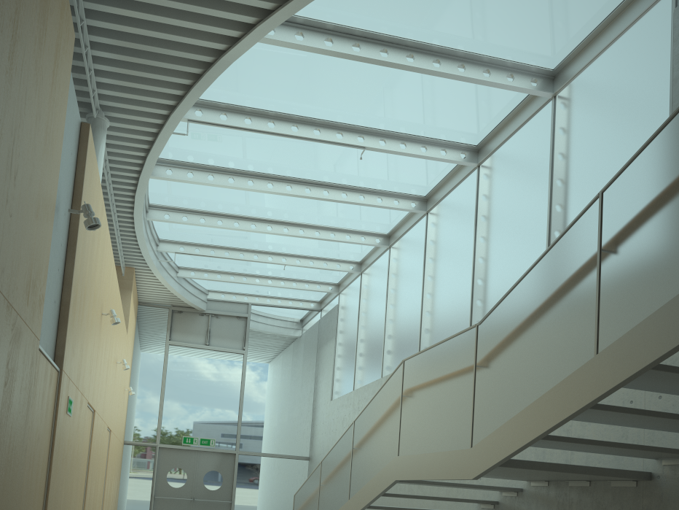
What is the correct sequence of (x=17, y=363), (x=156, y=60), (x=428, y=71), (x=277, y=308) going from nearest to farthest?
(x=17, y=363), (x=156, y=60), (x=428, y=71), (x=277, y=308)

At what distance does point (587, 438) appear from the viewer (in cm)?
568

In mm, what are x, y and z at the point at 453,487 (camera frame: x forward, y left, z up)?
(6390, -1258, -2458)

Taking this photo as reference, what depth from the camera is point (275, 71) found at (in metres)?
7.84

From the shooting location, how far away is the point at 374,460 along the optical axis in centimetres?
665

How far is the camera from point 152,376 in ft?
50.0

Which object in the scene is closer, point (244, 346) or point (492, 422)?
point (492, 422)

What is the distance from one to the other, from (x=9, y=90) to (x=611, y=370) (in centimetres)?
326

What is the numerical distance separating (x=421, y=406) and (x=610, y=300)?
100 inches

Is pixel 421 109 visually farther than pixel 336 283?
No

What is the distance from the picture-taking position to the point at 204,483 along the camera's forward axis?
14.7 m

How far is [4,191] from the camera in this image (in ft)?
9.81

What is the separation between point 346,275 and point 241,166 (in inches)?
215

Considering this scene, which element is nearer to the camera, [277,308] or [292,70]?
[292,70]

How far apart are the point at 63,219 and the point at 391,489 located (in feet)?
23.3

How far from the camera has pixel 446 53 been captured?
24.7ft

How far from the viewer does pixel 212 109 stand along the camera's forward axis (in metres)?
8.48

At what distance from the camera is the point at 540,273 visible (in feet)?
14.3

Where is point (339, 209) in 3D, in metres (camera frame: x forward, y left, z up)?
(11.45, 0.00, 0.73)

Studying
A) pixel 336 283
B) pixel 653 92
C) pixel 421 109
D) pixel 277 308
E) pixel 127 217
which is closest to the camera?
pixel 653 92

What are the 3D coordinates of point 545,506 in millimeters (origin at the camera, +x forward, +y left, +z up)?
(5984, -2141, -2517)

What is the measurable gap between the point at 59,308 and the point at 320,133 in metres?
4.75

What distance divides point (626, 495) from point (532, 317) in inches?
81.9
